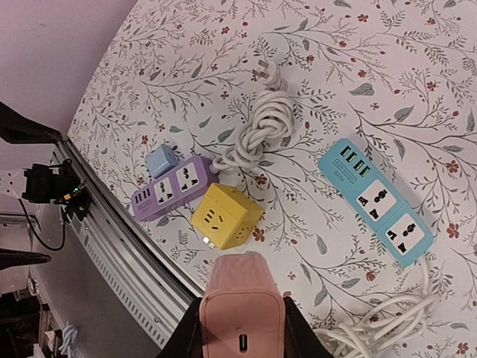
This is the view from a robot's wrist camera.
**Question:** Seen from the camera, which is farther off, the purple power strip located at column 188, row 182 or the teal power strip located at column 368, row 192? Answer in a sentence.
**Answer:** Out of the purple power strip located at column 188, row 182 and the teal power strip located at column 368, row 192, the one further from the camera is the purple power strip.

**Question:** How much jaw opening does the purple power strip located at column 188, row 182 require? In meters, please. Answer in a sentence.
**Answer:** Side to side, the width of the purple power strip located at column 188, row 182 is about 0.053 meters.

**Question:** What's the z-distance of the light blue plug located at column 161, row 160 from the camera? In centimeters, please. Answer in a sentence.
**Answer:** From the lens, the light blue plug located at column 161, row 160 is about 38.9 centimeters away.

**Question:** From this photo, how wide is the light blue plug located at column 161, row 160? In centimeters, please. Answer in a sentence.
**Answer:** A grasp on the light blue plug located at column 161, row 160 requires a jaw opening of about 4.8 centimeters.

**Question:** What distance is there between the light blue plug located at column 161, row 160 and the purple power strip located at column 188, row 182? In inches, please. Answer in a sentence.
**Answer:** The light blue plug located at column 161, row 160 and the purple power strip located at column 188, row 182 sit about 2.7 inches from each other.

